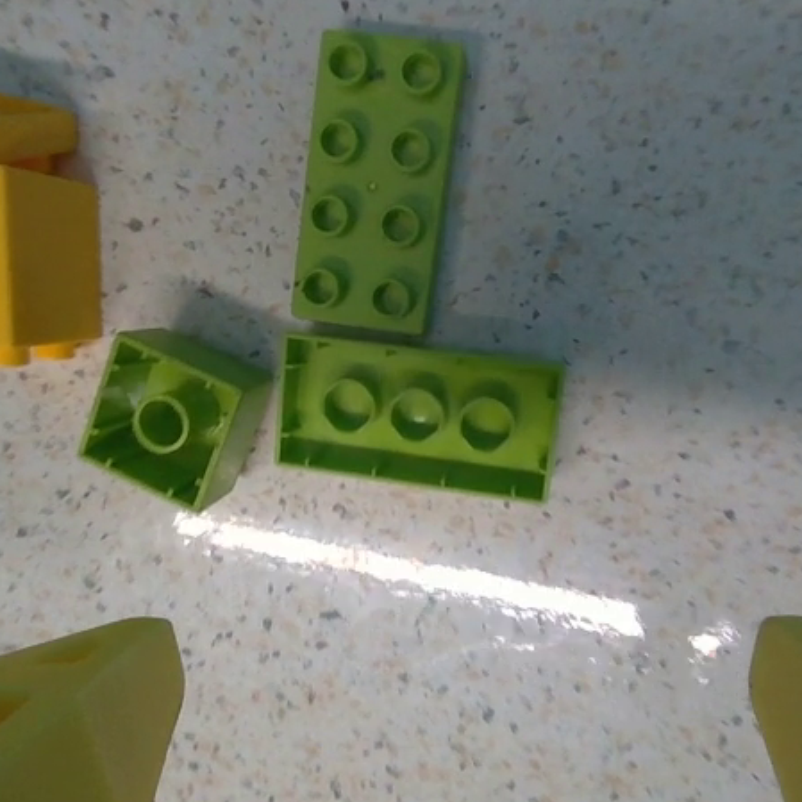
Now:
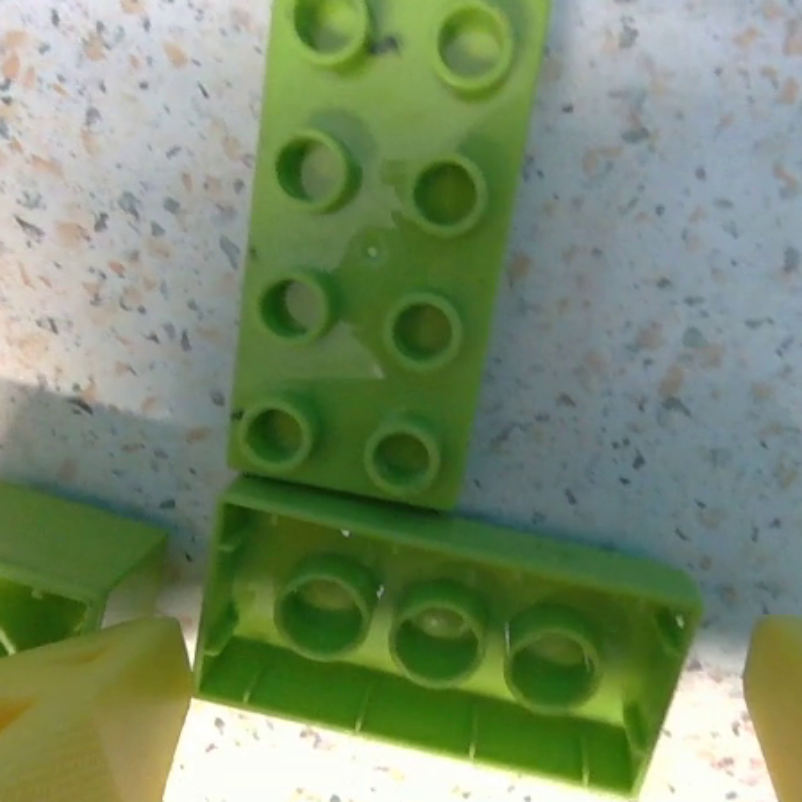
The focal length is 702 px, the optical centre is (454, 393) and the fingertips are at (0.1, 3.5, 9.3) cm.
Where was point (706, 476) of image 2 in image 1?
[577, 322]
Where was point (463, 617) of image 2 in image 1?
[431, 399]
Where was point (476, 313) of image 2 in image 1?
[428, 215]
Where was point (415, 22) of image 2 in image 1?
[391, 62]
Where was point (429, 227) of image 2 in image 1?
[401, 168]
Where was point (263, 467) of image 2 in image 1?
[312, 308]
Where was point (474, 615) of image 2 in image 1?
[437, 396]
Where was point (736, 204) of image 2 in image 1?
[581, 156]
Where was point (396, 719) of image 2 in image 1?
[396, 469]
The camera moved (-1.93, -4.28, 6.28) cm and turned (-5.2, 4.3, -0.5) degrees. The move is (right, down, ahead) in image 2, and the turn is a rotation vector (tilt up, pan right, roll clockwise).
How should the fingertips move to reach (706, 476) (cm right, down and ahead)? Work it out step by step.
In image 1: (577, 322)
Lens distortion: small
With the camera's turn undone = (577, 322) rotated by (5.2, -4.3, 0.5) degrees = (525, 259)
Disparity in y = 259 - 476 = -217 px
Pixels from centre = 259 - 393 = -134 px
Depth = (focal length · move down - pixels from centre · move ahead) / disparity = (702 · (-4.28) - (-134) · 6.28) / (-217) = (-3004.56 - (-841.52)) / (-217) = -2163.04 / (-217) = 10.0 cm
Right of the camera = (x - centre x) · depth / focal length = (706 - 454) · 10.0 / 702 = 3.6 cm
Down from the camera = (y - centre y) · depth / focal length = (476 - 393) · 10.0 / 702 = 1.2 cm
From the fingertips = (right, down, depth) - fingertips = (3.6, 1.2, 10.0) - (0.1, 3.5, 9.3) = (3.5, -2.3, 0.7) cm
Between the fingers? no
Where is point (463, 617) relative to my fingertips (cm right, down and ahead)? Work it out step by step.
In image 1: (431, 399)
Lens distortion: small
With the camera's turn undone = (431, 399) rotated by (5.2, -4.3, 0.5) degrees = (378, 335)
Disparity in y = 335 - 617 = -282 px
Pixels from centre = 335 - 393 = -58 px
Depth = (focal length · move down - pixels from centre · move ahead) / disparity = (702 · (-4.28) - (-58) · 6.28) / (-282) = (-3004.56 - (-364.24)) / (-282) = -2640.32 / (-282) = 9.4 cm
Right of the camera = (x - centre x) · depth / focal length = (463 - 454) · 9.4 / 702 = 0.1 cm
Down from the camera = (y - centre y) · depth / focal length = (617 - 393) · 9.4 / 702 = 3.0 cm
From the fingertips = (right, down, depth) - fingertips = (0.1, 3.0, 9.4) - (0.1, 3.5, 9.3) = (0.0, -0.5, 0.1) cm
Between the fingers? yes
